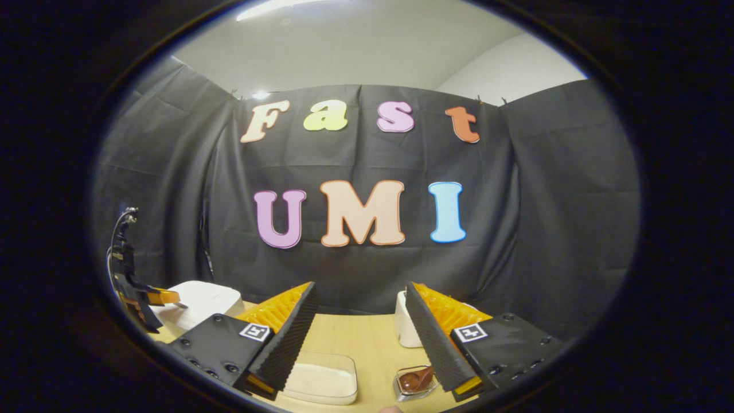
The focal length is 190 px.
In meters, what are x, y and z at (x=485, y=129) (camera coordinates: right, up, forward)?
(0.814, 0.631, 0.952)

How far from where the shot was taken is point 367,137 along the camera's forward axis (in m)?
0.897

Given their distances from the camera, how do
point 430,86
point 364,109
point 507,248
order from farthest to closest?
1. point 430,86
2. point 364,109
3. point 507,248

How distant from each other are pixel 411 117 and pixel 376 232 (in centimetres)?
78.2

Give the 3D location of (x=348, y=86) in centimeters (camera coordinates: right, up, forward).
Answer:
(-12.0, 92.6, 95.0)

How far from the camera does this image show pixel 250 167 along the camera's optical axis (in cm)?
80.4

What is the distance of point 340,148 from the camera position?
2.841ft

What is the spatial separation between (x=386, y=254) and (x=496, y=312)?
806mm

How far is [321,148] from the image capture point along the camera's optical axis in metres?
0.859

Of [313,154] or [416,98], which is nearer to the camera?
[313,154]

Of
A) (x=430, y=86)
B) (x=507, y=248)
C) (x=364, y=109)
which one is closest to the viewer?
(x=507, y=248)

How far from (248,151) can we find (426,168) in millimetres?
959

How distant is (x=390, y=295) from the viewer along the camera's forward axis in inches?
31.32

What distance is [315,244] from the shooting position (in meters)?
0.814

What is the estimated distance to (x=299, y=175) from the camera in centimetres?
83.5

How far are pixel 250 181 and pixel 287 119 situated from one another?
0.445m

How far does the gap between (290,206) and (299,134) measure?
0.439 metres

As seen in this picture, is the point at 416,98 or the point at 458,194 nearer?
the point at 458,194

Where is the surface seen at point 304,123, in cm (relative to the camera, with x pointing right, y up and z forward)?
(-34.3, 54.3, 87.2)

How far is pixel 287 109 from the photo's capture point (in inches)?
34.29

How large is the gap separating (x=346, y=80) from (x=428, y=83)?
1.375 meters

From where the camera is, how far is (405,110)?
3.115 ft

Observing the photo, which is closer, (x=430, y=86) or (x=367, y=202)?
(x=367, y=202)
